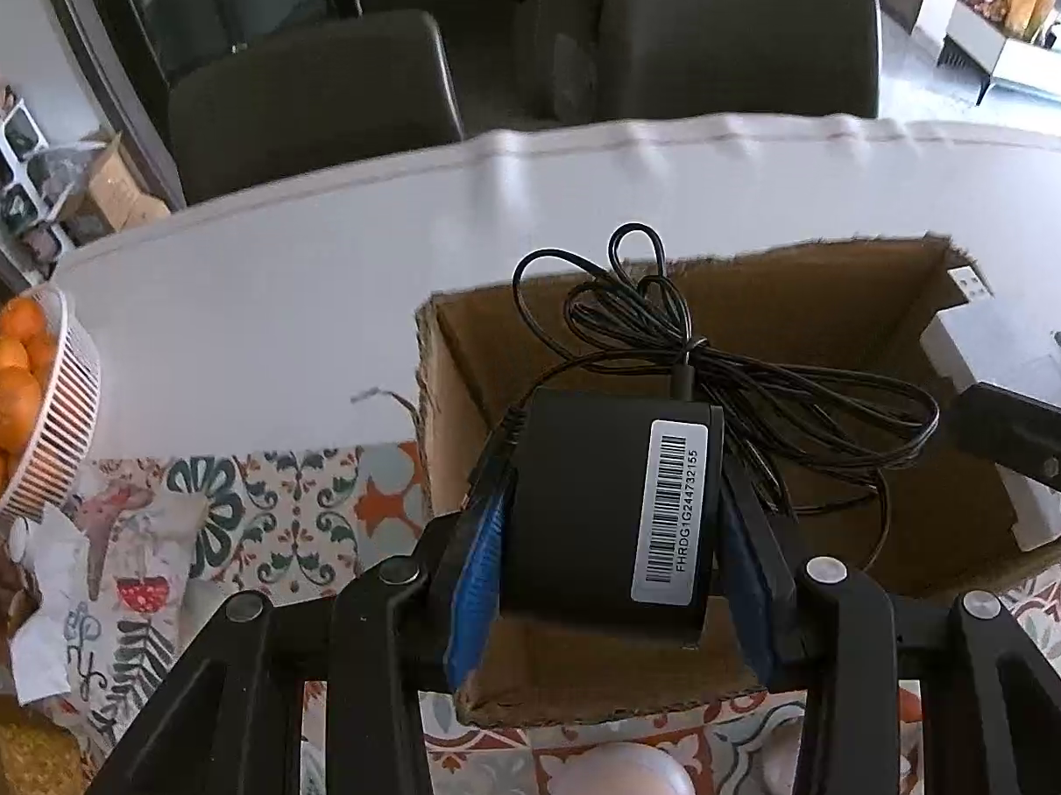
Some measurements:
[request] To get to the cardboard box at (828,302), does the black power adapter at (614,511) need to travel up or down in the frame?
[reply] up
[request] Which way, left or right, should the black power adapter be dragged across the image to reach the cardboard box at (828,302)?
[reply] right
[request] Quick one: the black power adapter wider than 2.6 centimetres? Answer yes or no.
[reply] yes
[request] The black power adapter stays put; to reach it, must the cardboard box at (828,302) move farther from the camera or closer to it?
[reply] closer
